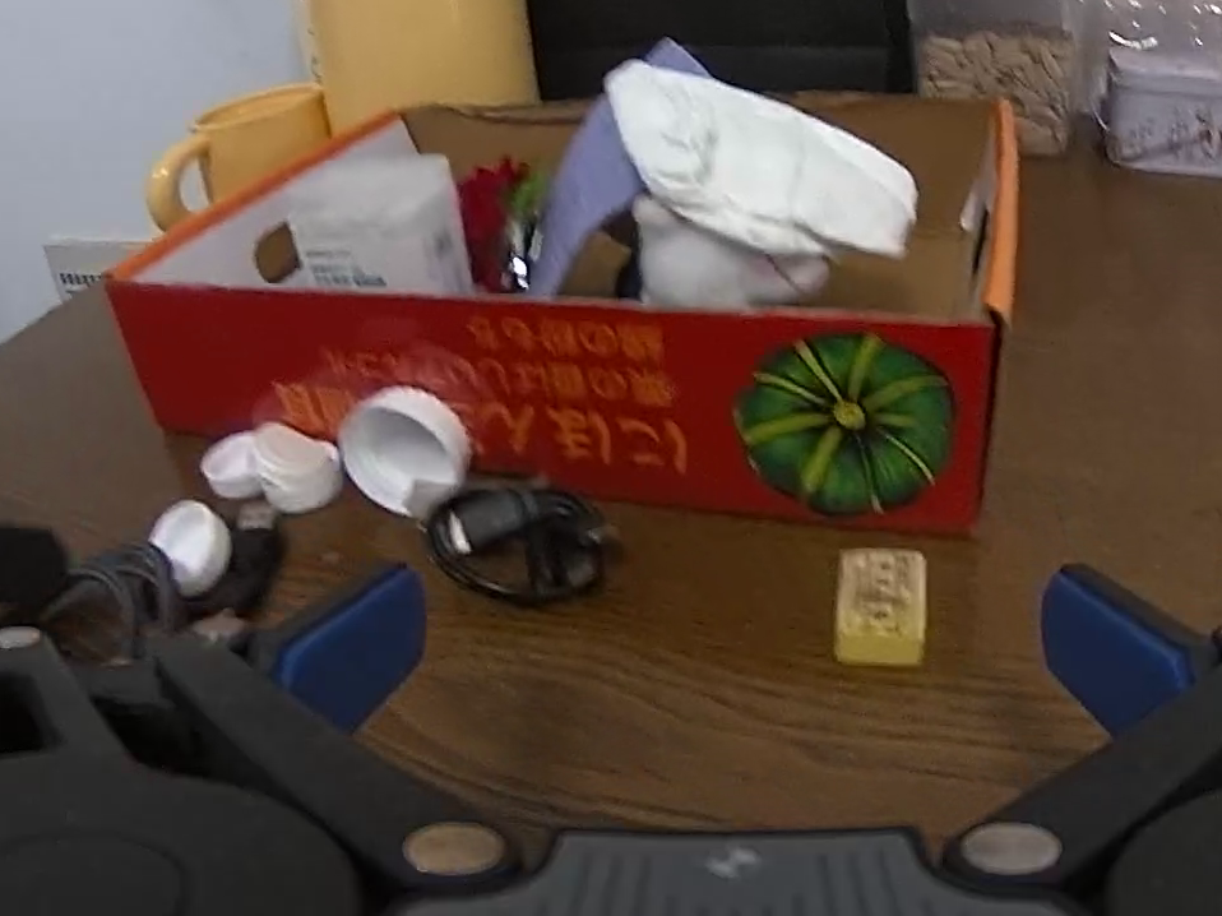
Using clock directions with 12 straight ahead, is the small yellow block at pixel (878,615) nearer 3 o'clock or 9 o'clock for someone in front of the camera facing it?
9 o'clock
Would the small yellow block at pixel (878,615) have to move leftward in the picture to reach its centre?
Yes
